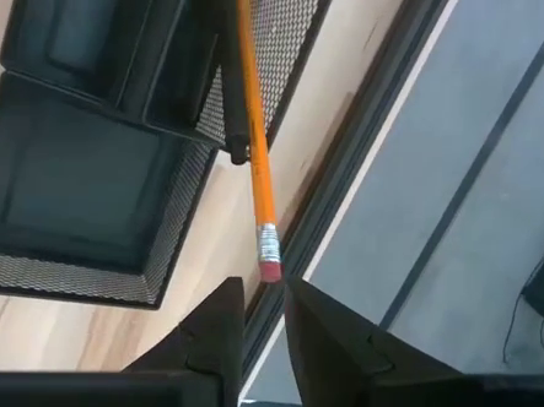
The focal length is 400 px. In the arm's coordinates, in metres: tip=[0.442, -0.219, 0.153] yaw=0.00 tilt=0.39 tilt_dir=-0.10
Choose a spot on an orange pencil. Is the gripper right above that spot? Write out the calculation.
Orange pencil: pixel (254, 135)
Going straight down, the gripper lands at: (144, 158)
Gap right in the image ≈ 0.023 m
Gap up in the image ≈ 0.030 m
Image right, in the arm's axes = (cos(yaw), sin(yaw)) = (cos(0.00), sin(0.00)) = (1.000, 0.000)
Image up, in the arm's axes = (-sin(yaw), cos(yaw)) = (0.000, 1.000)
Move = gap right * image right + gap up * image up = 0.023 * (1.000, 0.000) + 0.030 * (0.000, 1.000) = (0.023, 0.030) m
Target = tip + move = (0.442, -0.219) + (0.023, 0.030) = (0.465, -0.189) m
Length of the move = sqrt(0.023^2 + 0.030^2) = 0.038 m
Lined up (within 0.02 m)? 0.038 >= 0.02, so no
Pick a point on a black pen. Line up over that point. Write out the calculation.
Black pen: pixel (232, 99)
Going straight down, the gripper lands at: (144, 158)
Gap right in the image ≈ 0.019 m
Gap up in the image ≈ 0.042 m
Image right, in the arm's axes = (cos(yaw), sin(yaw)) = (cos(0.00), sin(0.00)) = (1.000, 0.000)
Image up, in the arm's axes = (-sin(yaw), cos(yaw)) = (0.000, 1.000)
Move = gap right * image right + gap up * image up = 0.019 * (1.000, 0.000) + 0.042 * (0.000, 1.000) = (0.019, 0.042) m
Target = tip + move = (0.442, -0.219) + (0.019, 0.042) = (0.461, -0.177) m
Length of the move = sqrt(0.019^2 + 0.042^2) = 0.046 m
Lined up before the move (within 0.02 m)? 0.046 >= 0.02, so no
